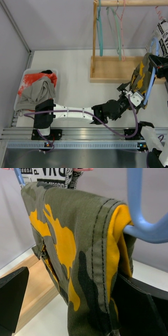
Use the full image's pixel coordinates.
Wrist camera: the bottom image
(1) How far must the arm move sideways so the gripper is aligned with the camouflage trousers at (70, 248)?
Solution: 0.4 cm to the right
